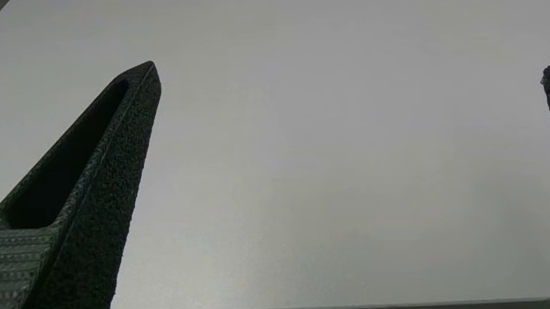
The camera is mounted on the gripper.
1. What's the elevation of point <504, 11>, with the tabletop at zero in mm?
0
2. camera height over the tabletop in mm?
209
